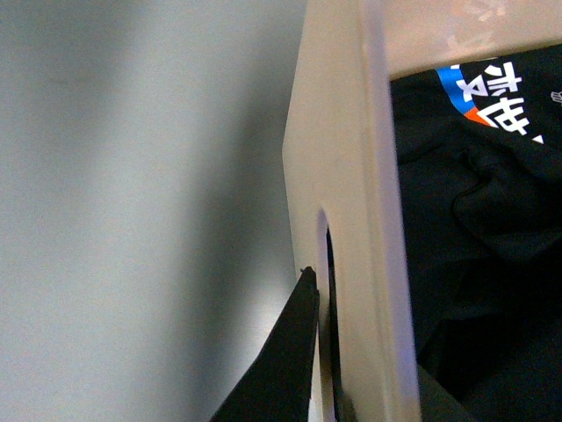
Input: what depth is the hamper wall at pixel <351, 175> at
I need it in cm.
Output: 6.6
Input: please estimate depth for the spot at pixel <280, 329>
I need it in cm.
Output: 7.3
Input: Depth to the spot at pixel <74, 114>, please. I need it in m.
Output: 0.318
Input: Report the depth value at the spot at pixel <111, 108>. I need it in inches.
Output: 12.6
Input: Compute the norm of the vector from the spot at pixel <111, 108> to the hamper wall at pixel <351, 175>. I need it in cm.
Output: 31.8
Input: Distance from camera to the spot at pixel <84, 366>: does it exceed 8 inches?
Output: yes
